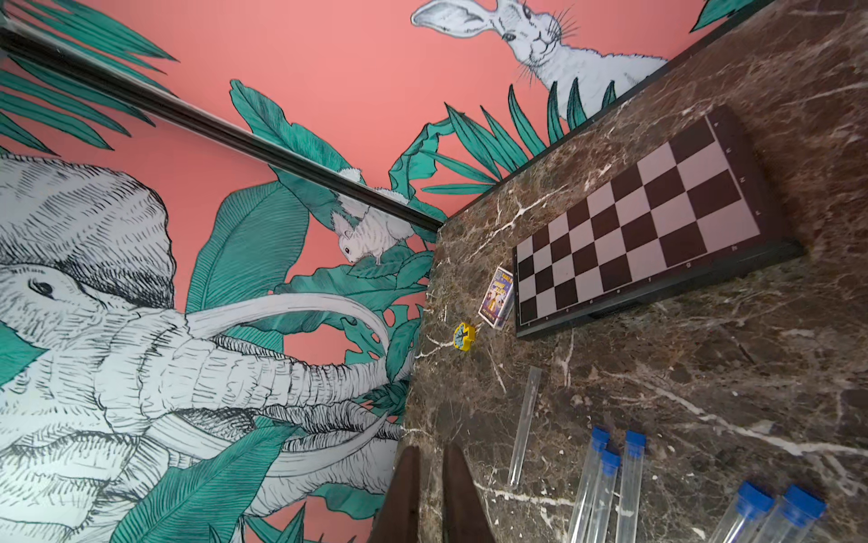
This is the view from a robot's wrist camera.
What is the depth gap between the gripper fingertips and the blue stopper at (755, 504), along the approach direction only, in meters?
Around 0.062 meters.

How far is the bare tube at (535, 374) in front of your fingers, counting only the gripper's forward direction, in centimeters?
Around 25.7 centimeters.

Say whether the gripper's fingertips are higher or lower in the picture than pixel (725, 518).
Higher.

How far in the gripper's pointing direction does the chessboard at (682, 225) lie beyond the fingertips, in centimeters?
Around 21.0 centimeters.

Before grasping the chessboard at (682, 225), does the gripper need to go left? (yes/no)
No.

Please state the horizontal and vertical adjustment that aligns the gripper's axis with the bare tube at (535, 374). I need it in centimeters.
14.2 centimeters right, 20.7 centimeters down.

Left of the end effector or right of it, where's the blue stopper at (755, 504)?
Right.

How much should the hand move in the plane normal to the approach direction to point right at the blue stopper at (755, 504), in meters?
0.224 meters right, 0.135 meters down.

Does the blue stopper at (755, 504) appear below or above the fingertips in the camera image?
Below.

